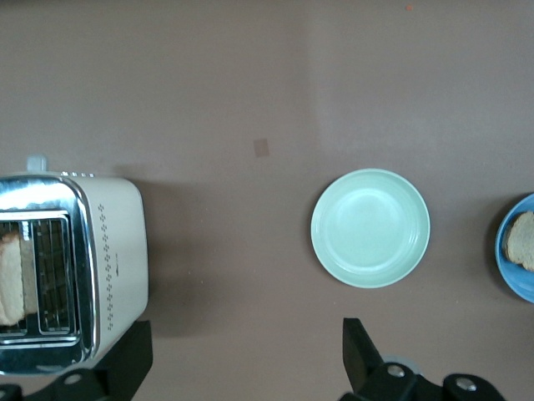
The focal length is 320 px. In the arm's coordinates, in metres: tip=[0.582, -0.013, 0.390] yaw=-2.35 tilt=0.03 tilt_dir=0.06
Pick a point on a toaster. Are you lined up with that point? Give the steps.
Toaster: pixel (75, 263)
Where the gripper would land: (270, 224)
Offset right in the picture ≈ -0.229 m
Offset up in the picture ≈ -0.019 m
Picture right, in the arm's axes = (cos(yaw), sin(yaw)) = (cos(-2.35), sin(-2.35)) = (-0.703, -0.711)
Picture up, in the arm's axes = (-sin(yaw), cos(yaw)) = (0.711, -0.703)
Move = offset right * picture right + offset up * picture up = -0.229 * (-0.703, -0.711) + (-0.019) * (0.711, -0.703) = (0.147, 0.176) m
New position = tip + move = (0.582, -0.013) + (0.147, 0.176) = (0.729, 0.163) m
Distance to move = sqrt(0.147^2 + 0.176^2) = 0.229 m
Lined up (within 0.02 m)? 0.229 >= 0.02, so no
